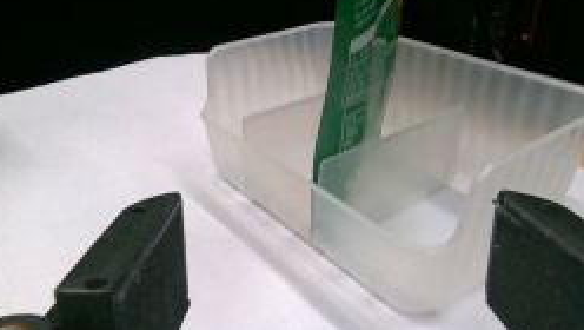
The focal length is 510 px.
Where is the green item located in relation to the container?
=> The green item is standing inside the translucent container.
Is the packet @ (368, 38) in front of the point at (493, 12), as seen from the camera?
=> yes
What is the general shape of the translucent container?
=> It is roughly rectangular, with an open top and upright walls.
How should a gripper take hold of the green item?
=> The gripper should grasp it gently by its upper part, which rises clear of the divider, and lift it straight up.
